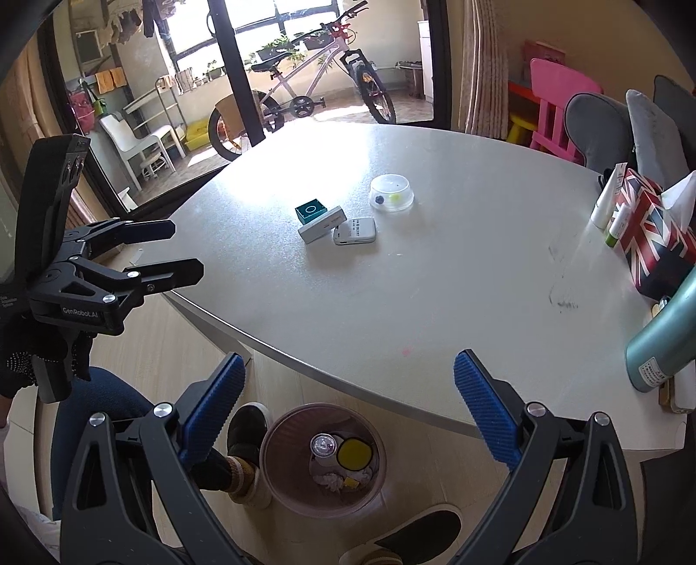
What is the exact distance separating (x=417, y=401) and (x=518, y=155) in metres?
0.483

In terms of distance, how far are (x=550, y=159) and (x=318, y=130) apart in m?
0.535

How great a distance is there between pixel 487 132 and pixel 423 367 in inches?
57.03

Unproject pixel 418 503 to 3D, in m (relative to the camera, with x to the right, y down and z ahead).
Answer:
(0.156, 0.493, 0.427)

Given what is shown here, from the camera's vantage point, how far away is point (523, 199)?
0.314 meters

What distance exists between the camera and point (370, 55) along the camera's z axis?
1.983m

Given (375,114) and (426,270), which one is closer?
(426,270)

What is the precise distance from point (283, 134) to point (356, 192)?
1.273 ft

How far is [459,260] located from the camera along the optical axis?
0.863 feet

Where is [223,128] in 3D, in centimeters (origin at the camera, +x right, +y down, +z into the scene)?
(-81.0, -99.7, 140.3)

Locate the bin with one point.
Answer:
[324, 460]

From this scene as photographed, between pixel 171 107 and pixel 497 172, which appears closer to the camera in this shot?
pixel 497 172

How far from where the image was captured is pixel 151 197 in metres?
1.713

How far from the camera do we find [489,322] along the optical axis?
214mm

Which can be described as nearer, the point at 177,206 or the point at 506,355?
the point at 506,355

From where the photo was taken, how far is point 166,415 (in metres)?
0.063

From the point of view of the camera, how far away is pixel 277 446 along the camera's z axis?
1.361 ft

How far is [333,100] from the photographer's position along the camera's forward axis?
2309mm
